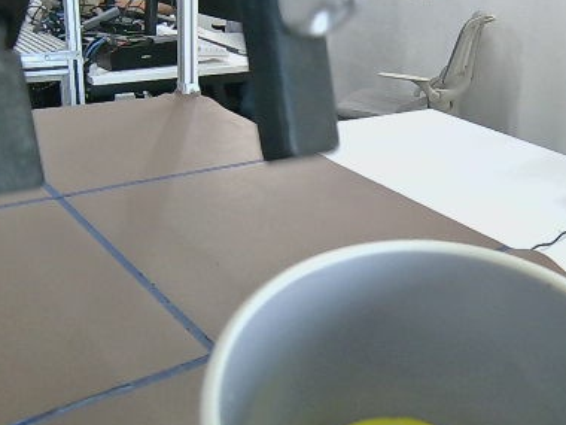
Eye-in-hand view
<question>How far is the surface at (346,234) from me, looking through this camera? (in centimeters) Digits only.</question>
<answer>83.4</answer>
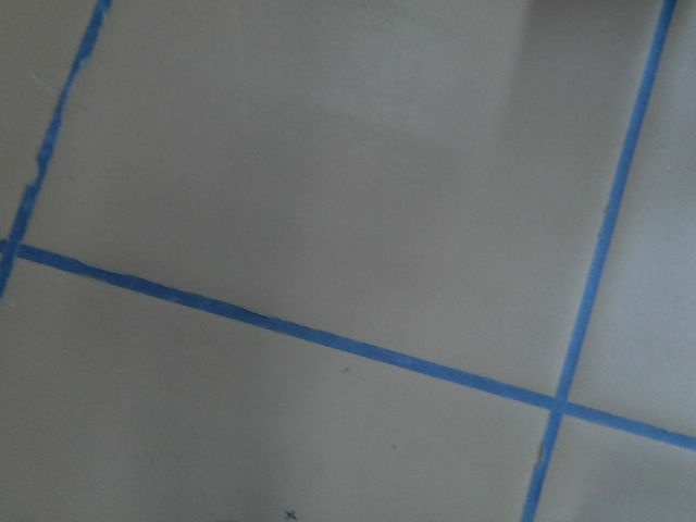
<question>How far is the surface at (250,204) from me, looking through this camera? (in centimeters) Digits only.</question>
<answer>35.3</answer>
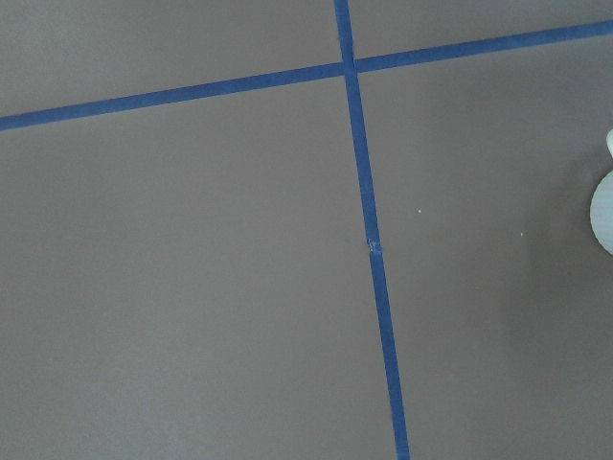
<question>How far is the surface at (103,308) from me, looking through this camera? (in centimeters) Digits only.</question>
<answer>35.1</answer>
